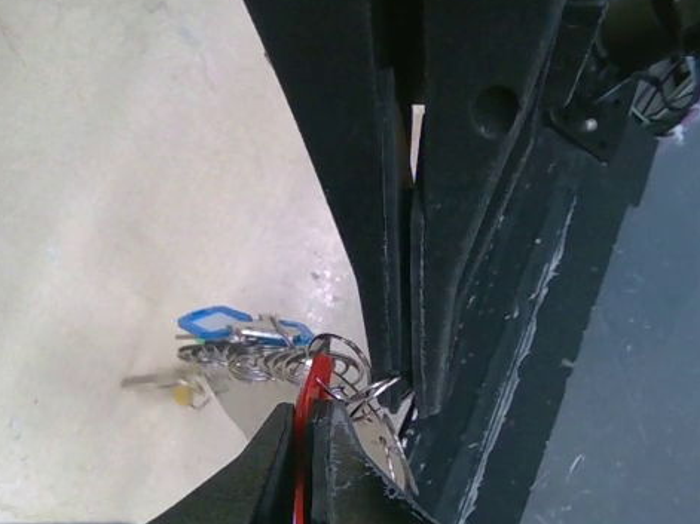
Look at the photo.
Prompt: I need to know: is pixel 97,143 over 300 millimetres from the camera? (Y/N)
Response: Y.

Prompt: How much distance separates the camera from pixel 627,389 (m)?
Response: The camera is 0.498 metres from pixel 627,389.

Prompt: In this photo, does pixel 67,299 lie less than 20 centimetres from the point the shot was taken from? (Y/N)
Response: N.

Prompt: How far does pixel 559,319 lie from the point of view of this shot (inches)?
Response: The camera is 18.7 inches from pixel 559,319.

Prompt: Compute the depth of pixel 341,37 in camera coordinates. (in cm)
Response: Pixel 341,37 sits about 9.9 centimetres away.

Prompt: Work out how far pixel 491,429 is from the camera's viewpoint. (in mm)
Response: Estimated at 441 millimetres.

